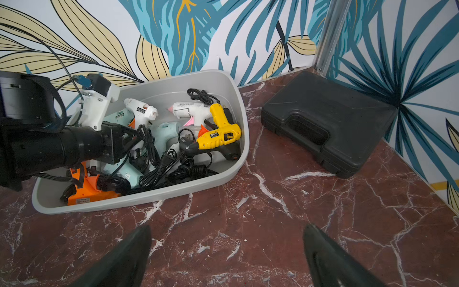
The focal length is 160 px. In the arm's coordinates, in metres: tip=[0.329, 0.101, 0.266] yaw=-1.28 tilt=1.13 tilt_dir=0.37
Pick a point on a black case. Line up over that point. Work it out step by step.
Black case: pixel (328, 119)
Spot straight below the gripper: (248, 262)
Gap right in the image ≈ 0.196 m
Gap up in the image ≈ 0.236 m
Image right, in the arm's axes = (cos(yaw), sin(yaw)) = (cos(-1.28), sin(-1.28)) = (0.287, -0.958)
Image up, in the arm's axes = (-sin(yaw), cos(yaw)) = (0.958, 0.287)
Move = gap right · image right + gap up · image up = 0.196 · (0.287, -0.958) + 0.236 · (0.958, 0.287) = (0.282, -0.120) m
Goal = tip + move = (0.329, 0.101) + (0.282, -0.120) = (0.611, -0.019) m
Length of the move = √(0.282² + (-0.120)²) = 0.306 m
Lined up before the move (within 0.02 m)? 0.306 ≥ 0.02, so no
